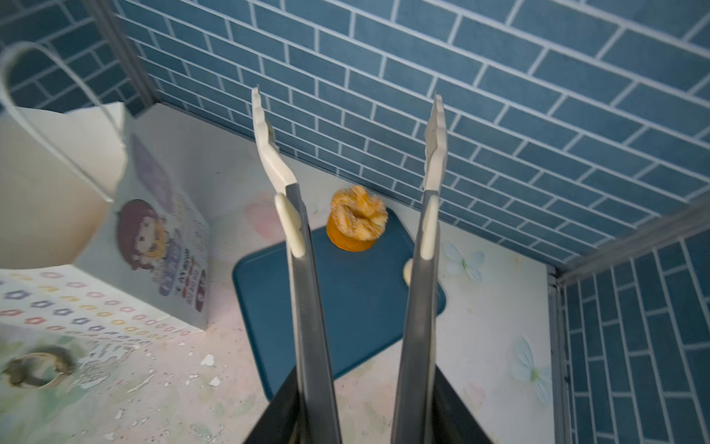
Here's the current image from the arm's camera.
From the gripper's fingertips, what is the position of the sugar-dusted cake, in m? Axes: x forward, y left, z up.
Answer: [0.410, 0.006, 0.075]
